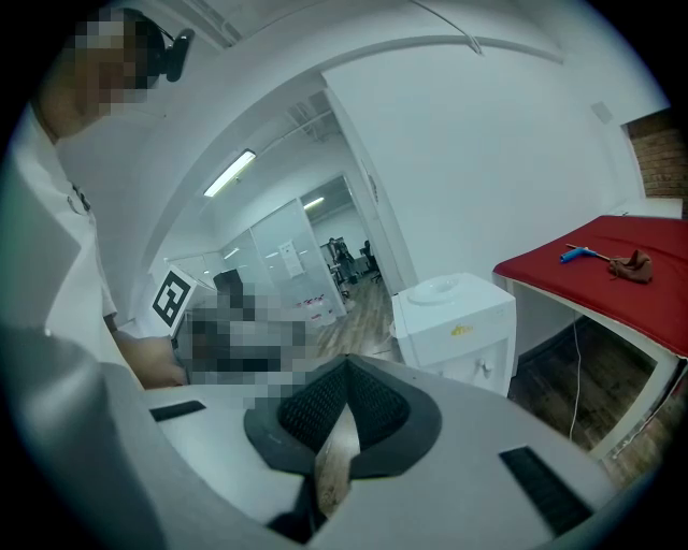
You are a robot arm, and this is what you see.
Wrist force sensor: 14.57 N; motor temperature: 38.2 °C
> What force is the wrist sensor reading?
The wrist force sensor reads 14.57 N.
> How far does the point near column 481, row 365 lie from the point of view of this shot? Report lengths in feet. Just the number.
1.1
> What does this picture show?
It is a fisheye view of a white-walled room with a white water dispenser, a table with a red top, and a person in white at the left edge, with black gripper jaws in the foreground.
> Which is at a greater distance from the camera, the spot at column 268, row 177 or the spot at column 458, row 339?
spot at column 268, row 177
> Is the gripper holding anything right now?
No, there doesn't appear to be anything held between its jaws.
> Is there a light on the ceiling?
Yes, a bright strip light is on overhead.
